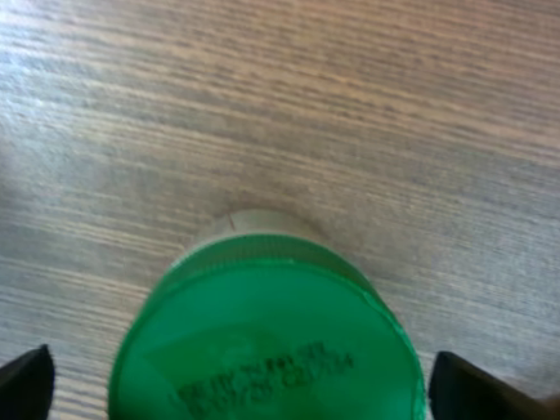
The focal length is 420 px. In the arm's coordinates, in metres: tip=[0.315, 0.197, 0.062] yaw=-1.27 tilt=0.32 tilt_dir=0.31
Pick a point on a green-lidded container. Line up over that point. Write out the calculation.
Green-lidded container: at (265, 324)
Where the gripper would land: (240, 371)
Offset right in the image ≈ 0.005 m
Offset up in the image ≈ 0.015 m
Image right, in the arm's axes = (cos(yaw), sin(yaw)) = (cos(-1.27), sin(-1.27)) = (0.296, -0.955)
Image up, in the arm's axes = (-sin(yaw), cos(yaw)) = (0.955, 0.296)
Move = offset right × image right + offset up × image up = 0.005 × (0.296, -0.955) + 0.015 × (0.955, 0.296) = (0.016, 0.000) m
Goal = tip + move = (0.315, 0.197) + (0.016, 0.000) = (0.331, 0.197) m
Distance to move = √(0.016² + 0.000²) = 0.016 m
Lined up before moving (within 0.02 m)? 0.016 < 0.02, so yes
